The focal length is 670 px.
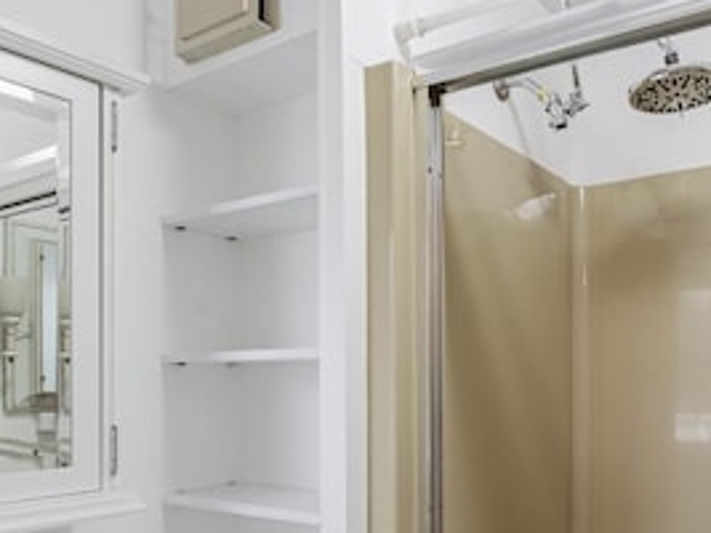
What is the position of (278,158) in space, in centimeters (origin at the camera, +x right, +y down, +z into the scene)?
(-15, -23, 165)

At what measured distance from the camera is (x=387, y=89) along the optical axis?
4.24 ft

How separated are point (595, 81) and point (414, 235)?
0.80 metres

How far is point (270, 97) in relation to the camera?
1.64 m

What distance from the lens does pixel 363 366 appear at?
1226 mm

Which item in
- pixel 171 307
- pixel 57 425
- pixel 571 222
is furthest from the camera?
pixel 571 222

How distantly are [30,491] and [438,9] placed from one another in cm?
121

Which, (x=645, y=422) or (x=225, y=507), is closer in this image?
(x=225, y=507)

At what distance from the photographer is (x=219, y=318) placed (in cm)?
164

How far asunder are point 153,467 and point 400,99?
0.90 m

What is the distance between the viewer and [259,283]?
5.45 ft

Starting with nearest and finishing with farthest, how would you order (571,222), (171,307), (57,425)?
(57,425) → (171,307) → (571,222)

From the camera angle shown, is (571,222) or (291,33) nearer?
(291,33)

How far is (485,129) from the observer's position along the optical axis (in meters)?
1.55

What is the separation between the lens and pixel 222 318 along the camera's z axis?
1640 mm

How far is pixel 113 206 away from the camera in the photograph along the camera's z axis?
1454 mm

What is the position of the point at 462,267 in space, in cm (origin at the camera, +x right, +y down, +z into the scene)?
(23, 1, 142)

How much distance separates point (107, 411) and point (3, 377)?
0.17 m

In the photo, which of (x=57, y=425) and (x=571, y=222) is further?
(x=571, y=222)

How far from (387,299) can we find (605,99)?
95 centimetres

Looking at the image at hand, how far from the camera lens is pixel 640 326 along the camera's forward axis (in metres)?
1.77

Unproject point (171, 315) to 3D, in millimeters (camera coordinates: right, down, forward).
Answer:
(-368, 121, 1556)

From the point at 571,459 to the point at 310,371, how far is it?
2.73ft
